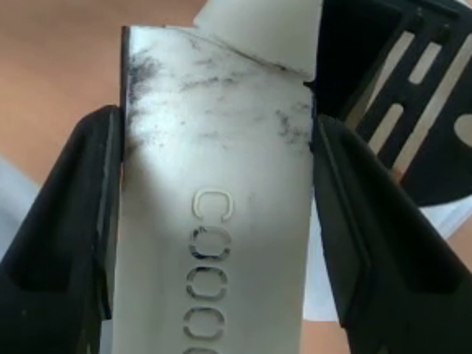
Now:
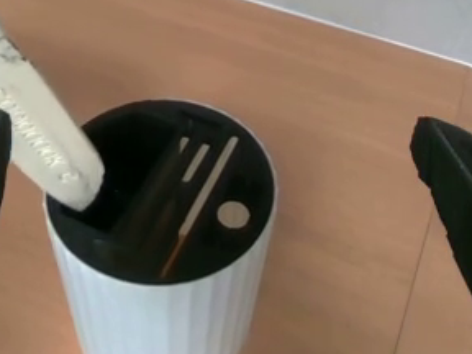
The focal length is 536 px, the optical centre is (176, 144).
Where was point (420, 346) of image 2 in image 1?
out of view
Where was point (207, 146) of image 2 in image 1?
[437, 44]
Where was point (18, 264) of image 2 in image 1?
hidden
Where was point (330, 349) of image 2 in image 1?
out of view
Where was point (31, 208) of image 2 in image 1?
hidden
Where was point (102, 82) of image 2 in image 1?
out of view
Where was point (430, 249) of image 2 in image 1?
out of view
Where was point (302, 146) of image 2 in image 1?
out of view
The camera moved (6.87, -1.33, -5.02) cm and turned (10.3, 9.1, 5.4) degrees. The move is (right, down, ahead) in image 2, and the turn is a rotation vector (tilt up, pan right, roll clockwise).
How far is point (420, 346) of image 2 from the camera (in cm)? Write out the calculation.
Same point in image 1: out of view, so can't triangulate
Depth ≈ 46.1 cm
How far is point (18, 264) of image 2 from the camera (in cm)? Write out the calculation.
Same point in image 1: hidden, so can't triangulate
Depth ≈ 51.5 cm
